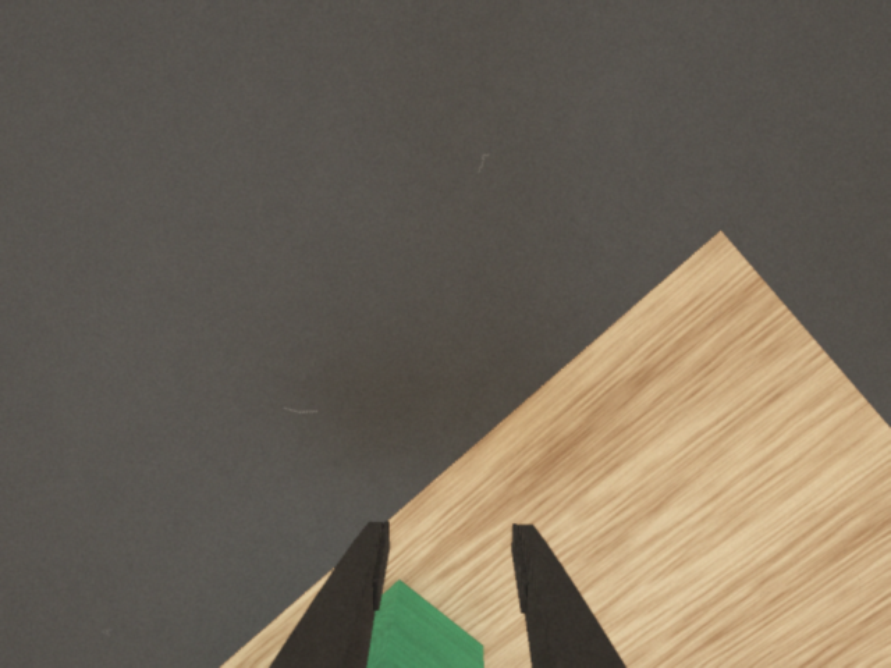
How much should the claw move across and up or down to aim at the point at (610, 398), in mm? Reply in plain English. Answer: 72 millimetres to the right and 11 millimetres up in the gripper's frame.
How far is the point at (728, 619) laterally from where the fingertips are, in mm? Reply in plain English. Answer: 140 millimetres to the right, roughly.
Tell the distance of the fingers tips to the point at (553, 322). Report lengths in mm. Reply in plain English. Answer: About 110 millimetres straight-line.
Could you estimate how far the point at (610, 398) is from the camera, in mm? Reply in plain English. Answer: 257 millimetres.
Where is the point at (728, 619) vertically relative to where my hand is pointing, in the wrist camera image, in mm? Reply in plain English. Answer: Approximately 108 millimetres down.
